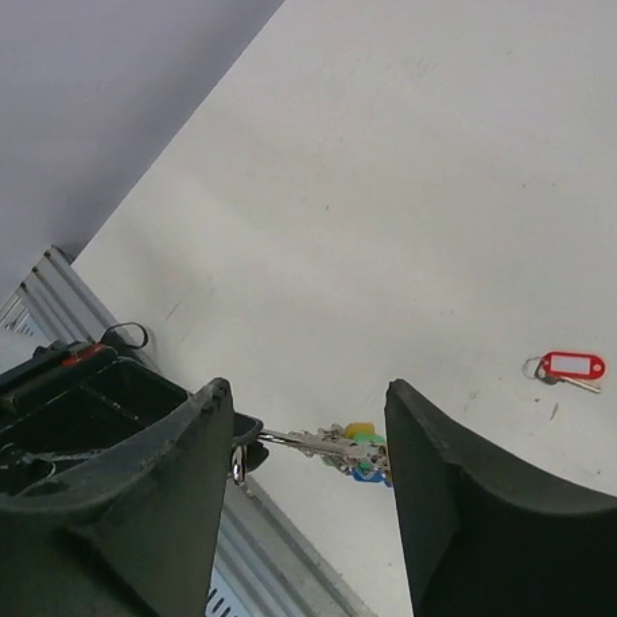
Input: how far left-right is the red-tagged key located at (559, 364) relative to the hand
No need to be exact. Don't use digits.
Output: Right: two hundred eleven millimetres
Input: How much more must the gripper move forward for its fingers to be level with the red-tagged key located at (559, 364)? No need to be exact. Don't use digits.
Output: One hundred seventy-nine millimetres
